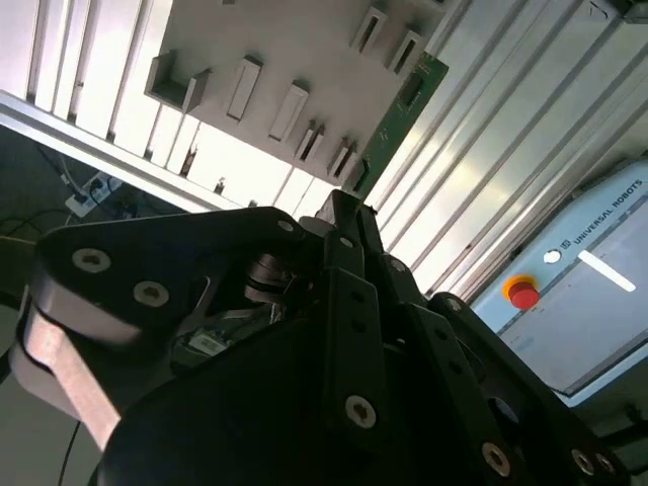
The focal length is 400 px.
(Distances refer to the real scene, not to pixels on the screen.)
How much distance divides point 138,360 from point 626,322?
0.566 metres

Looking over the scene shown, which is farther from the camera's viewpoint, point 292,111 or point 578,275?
point 578,275

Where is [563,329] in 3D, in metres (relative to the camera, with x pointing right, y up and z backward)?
(0.289, -0.108, -0.477)

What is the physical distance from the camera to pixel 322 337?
80mm

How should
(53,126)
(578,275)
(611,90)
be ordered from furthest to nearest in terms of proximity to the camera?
(578,275), (53,126), (611,90)

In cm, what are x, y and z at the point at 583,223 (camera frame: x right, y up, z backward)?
(26.1, 1.7, -39.7)

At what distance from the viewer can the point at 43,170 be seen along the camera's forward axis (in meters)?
1.320

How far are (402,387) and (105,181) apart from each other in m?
1.449

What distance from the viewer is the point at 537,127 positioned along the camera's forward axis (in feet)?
1.257

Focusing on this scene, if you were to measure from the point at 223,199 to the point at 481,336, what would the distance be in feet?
1.206

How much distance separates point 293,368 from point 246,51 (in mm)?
340

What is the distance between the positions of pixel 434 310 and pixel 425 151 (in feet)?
1.006

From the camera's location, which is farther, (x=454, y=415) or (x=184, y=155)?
(x=184, y=155)

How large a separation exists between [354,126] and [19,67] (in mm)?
321

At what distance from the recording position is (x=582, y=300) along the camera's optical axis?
0.451 m

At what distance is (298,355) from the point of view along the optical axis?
0.079 m

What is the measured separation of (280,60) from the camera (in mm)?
354

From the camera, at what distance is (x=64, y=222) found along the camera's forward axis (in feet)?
4.654

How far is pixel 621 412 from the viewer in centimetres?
190.3

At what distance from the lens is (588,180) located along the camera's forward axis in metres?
0.408

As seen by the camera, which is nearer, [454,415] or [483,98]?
[454,415]

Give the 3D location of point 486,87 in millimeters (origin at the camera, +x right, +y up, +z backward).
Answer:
(151, 140, -366)

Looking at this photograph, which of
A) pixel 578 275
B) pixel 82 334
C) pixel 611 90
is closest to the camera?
pixel 82 334
